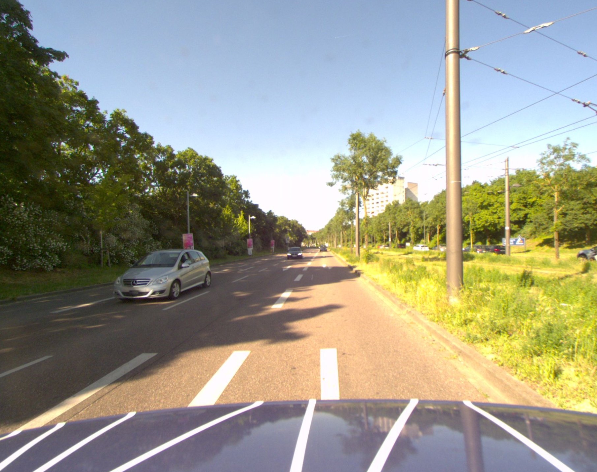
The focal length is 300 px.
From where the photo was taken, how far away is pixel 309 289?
457 inches

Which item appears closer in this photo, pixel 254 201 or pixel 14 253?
pixel 14 253

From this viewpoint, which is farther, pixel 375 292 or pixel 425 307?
pixel 375 292

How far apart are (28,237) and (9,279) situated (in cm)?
265

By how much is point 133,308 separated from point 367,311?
6.90 m

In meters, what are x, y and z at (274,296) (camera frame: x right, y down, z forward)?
(-0.77, 2.07, 10.13)

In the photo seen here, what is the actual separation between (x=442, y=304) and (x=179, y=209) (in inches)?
1181

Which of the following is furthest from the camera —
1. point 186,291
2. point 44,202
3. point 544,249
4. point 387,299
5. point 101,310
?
point 544,249

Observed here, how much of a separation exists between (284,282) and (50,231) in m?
13.8

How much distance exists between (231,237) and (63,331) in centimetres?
4221

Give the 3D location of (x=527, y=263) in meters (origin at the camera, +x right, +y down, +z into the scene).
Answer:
(13.55, 1.63, 17.01)

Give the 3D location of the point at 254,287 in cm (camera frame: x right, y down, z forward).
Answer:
(-183, 221, 1286)

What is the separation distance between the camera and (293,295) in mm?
10220

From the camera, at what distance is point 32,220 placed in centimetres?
1638

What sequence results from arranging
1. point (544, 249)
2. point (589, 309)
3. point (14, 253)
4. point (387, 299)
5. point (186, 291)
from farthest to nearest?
point (544, 249) → point (14, 253) → point (186, 291) → point (387, 299) → point (589, 309)

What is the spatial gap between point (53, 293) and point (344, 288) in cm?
1131

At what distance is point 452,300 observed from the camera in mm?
6017

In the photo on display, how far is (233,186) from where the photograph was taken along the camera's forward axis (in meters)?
55.1

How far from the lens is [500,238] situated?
160 feet

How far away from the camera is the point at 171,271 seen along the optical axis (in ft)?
32.6

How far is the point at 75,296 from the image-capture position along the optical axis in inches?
483

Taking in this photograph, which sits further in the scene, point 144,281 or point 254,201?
point 254,201

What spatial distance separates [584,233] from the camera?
3646cm
